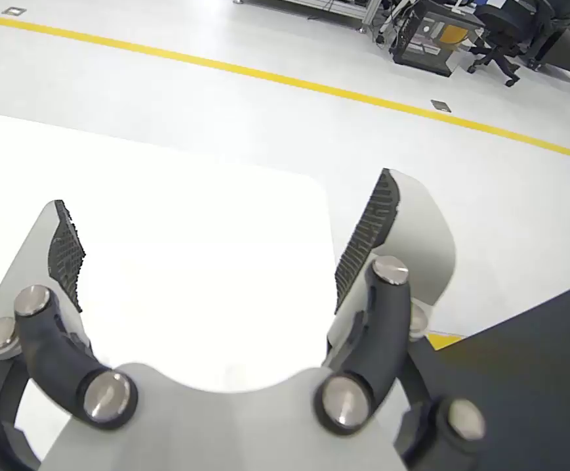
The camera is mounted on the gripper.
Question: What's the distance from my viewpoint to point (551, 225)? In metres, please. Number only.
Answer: 1.77

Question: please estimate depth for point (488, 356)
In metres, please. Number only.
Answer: 0.82

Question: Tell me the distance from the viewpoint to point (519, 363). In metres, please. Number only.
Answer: 0.73

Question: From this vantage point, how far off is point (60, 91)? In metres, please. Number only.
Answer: 1.29

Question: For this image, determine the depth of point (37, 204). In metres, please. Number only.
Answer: 0.32

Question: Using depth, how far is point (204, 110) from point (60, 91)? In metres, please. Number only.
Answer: 0.72

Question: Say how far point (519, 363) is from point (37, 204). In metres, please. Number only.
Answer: 0.92

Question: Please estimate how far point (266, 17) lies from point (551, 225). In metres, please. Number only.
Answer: 2.34

